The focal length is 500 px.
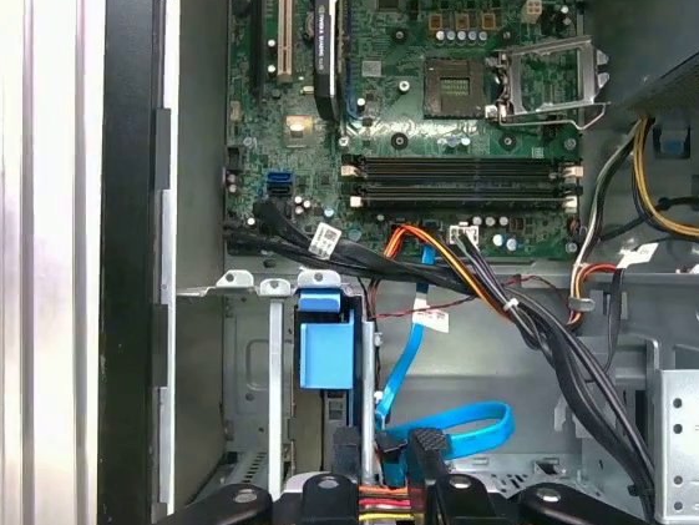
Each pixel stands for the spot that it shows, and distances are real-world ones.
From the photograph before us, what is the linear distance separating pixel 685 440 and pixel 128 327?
0.219 meters

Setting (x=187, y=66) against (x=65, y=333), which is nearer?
(x=187, y=66)

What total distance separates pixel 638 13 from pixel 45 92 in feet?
1.329

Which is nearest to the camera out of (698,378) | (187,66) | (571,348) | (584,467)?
(698,378)

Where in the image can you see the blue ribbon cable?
[479, 443]

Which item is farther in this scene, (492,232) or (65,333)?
(65,333)

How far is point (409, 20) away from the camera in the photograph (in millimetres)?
344

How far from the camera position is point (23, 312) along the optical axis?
0.365 m

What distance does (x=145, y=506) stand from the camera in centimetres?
18.4

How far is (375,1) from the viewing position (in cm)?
34.4

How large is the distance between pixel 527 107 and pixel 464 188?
0.074m

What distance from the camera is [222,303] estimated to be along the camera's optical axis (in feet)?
1.151

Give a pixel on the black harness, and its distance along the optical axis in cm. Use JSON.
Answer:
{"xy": [557, 341], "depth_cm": 26.3}

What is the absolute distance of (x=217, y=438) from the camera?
32.0 centimetres

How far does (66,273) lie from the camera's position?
14.38 inches

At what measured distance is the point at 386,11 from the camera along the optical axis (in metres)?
0.344

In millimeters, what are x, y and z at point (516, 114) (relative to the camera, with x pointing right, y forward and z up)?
(113, 331, 100)

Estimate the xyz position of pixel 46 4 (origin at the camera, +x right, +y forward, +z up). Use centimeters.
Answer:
(-22.9, 37.1, 19.5)

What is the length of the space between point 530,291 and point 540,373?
0.062m
